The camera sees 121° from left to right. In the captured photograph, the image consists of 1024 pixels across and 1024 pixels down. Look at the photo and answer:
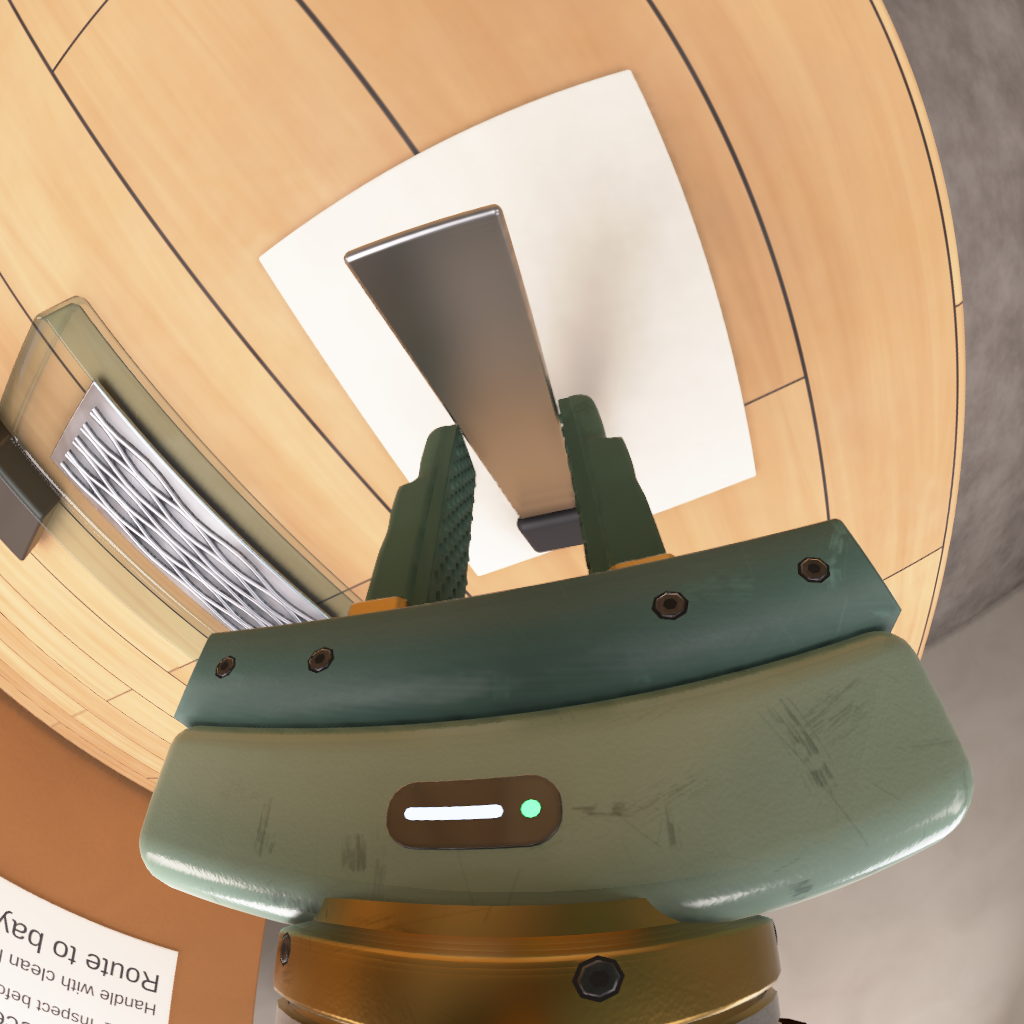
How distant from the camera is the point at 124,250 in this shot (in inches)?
6.50

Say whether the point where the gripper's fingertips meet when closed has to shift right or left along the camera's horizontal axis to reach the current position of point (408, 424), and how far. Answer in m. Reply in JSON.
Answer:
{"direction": "left", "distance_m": 0.052}

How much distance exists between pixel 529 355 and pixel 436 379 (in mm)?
24

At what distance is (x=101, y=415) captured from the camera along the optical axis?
0.21 metres

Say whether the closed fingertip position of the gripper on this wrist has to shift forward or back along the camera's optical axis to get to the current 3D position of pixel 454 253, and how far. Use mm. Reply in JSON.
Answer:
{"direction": "back", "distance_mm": 72}

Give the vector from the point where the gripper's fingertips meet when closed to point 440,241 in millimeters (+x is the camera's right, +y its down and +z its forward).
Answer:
(-14, -24, -75)

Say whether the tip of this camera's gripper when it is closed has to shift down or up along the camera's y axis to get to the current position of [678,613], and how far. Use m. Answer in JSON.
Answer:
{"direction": "down", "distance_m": 0.036}

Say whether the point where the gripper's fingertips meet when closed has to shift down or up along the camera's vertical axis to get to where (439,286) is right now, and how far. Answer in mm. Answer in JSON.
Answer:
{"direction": "up", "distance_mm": 20}

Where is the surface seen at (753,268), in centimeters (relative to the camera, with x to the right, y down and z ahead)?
(11.2, -11.3, 18.5)

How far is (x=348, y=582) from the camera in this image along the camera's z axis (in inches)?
12.13

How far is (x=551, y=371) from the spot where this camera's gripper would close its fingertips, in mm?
81

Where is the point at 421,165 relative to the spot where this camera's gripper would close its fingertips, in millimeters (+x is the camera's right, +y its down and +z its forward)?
(-38, -116, 8)

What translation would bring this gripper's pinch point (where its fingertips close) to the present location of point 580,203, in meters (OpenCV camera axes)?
(0.027, -0.103, 0.019)

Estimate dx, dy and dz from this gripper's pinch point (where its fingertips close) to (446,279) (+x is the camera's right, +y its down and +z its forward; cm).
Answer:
(-1.4, -2.1, -6.6)

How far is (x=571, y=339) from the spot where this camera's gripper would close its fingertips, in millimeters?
83

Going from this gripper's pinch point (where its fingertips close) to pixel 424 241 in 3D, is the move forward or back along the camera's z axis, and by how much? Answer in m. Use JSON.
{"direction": "back", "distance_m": 0.076}

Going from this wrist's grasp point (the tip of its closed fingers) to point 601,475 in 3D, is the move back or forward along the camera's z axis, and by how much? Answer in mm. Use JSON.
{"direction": "back", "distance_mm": 46}

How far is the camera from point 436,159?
15.7 centimetres

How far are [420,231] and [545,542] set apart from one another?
195 millimetres

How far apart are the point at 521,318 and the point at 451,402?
3.5 centimetres
